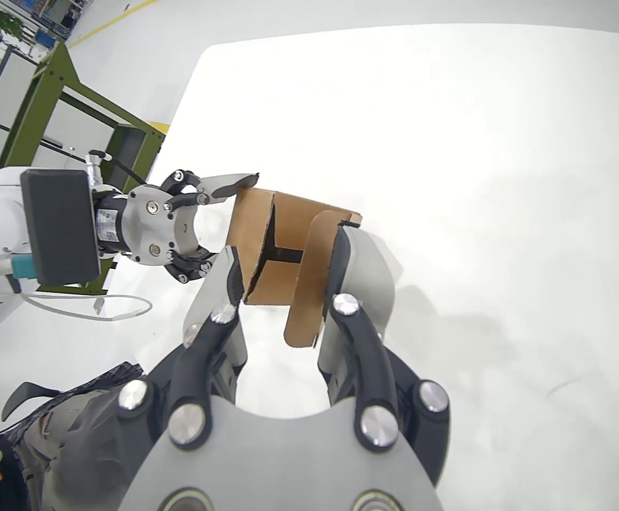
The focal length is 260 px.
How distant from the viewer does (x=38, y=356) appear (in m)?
1.951

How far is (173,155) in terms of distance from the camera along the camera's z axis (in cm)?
46.3

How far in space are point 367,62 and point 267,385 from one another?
0.411 metres

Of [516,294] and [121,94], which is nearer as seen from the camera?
[516,294]

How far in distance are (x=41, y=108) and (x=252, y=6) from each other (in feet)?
4.899

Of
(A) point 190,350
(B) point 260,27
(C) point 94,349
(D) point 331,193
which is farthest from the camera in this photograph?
(C) point 94,349

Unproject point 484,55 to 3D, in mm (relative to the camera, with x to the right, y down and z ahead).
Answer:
(175, -199, 243)

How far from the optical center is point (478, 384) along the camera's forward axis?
0.696 feet

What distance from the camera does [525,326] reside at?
20.3cm

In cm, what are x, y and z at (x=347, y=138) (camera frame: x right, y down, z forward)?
(4.2, -13.8, 30.1)

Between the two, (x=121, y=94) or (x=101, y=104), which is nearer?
(x=101, y=104)

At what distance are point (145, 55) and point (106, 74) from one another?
872mm

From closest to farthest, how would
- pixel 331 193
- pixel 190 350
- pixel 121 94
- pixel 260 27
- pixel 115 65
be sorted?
pixel 190 350, pixel 331 193, pixel 260 27, pixel 121 94, pixel 115 65

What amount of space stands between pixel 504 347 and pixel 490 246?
8.3cm

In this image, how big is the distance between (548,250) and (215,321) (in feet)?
0.832

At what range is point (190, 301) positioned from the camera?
38.8cm

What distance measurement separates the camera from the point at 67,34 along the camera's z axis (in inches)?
137.91

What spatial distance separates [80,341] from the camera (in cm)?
164.5

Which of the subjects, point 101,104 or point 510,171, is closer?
point 510,171

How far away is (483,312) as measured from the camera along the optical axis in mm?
218

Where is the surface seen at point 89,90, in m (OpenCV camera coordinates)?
(-0.634, -0.474, 0.643)

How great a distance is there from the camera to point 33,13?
10.171 ft

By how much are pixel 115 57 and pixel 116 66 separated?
224mm
